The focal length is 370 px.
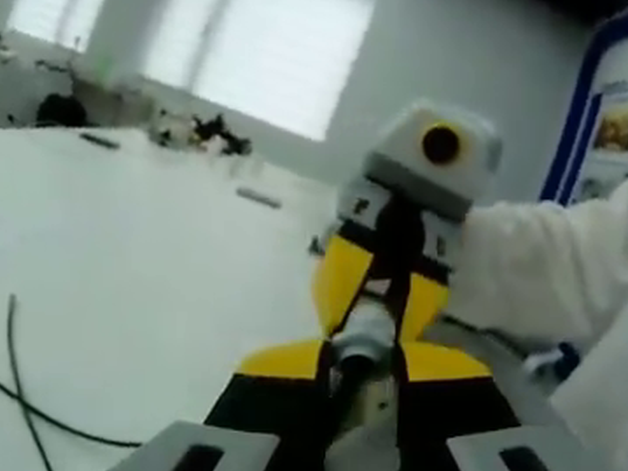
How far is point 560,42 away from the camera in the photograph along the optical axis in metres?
1.977

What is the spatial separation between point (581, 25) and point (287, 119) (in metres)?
2.366

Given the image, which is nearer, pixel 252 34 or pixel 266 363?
pixel 266 363

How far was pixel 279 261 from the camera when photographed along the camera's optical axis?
913 mm

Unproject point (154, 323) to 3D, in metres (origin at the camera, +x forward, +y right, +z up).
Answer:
(0.517, -0.241, -0.138)

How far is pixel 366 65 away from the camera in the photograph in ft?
7.459

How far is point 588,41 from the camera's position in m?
1.910

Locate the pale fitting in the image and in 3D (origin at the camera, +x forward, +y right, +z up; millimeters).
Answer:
(357, 352), at (117, 13, -39)

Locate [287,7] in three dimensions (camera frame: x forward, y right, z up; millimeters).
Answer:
(2226, -222, 1561)

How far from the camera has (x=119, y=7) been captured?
2345 mm

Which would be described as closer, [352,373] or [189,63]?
[352,373]

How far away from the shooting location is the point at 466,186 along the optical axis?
220mm

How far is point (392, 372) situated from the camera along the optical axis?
11.3 centimetres

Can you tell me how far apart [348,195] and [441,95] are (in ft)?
7.819

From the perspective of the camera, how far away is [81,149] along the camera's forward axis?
106.1 cm

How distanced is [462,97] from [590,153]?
952mm

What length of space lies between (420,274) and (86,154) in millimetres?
1211

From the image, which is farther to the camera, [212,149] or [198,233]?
[212,149]
